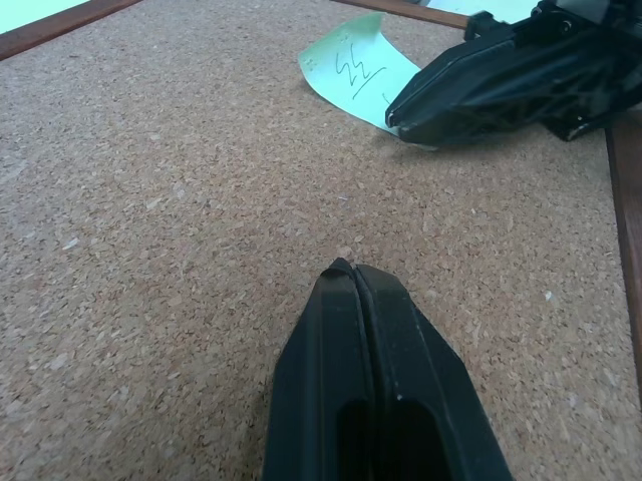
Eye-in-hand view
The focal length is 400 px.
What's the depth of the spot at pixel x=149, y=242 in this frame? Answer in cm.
11.2
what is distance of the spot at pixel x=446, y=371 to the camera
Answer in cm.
6.5
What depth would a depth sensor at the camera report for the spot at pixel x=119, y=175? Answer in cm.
12.9
